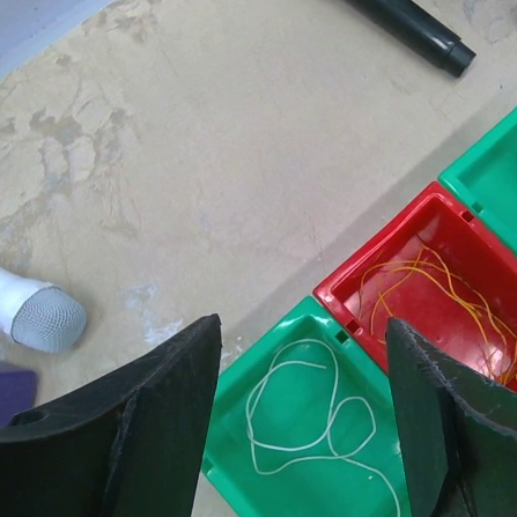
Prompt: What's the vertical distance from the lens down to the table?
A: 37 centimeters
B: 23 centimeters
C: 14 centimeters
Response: A

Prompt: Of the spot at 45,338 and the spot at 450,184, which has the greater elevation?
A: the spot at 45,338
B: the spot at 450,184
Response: B

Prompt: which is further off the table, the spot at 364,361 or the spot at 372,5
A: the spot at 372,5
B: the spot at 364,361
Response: B

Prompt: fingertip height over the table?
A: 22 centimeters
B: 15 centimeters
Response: A

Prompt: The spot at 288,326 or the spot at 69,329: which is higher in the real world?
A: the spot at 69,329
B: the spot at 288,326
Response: B

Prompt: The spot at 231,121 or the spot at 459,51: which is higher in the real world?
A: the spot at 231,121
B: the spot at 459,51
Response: B

